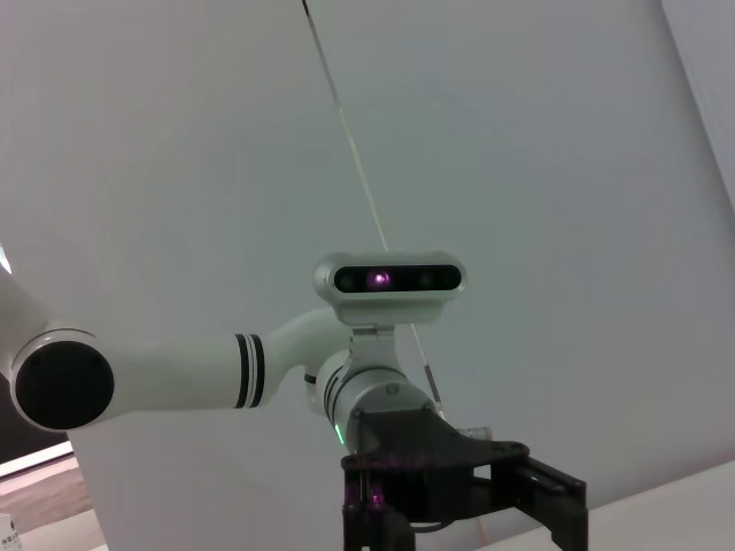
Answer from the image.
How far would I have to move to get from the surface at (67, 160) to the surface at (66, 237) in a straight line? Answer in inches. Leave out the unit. 3.3
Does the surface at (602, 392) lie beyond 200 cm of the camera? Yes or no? no
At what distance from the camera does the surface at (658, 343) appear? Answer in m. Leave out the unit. 0.780
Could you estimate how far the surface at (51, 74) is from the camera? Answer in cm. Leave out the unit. 75.3
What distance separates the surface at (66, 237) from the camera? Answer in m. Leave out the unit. 0.762
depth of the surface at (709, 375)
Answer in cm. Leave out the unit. 78.2
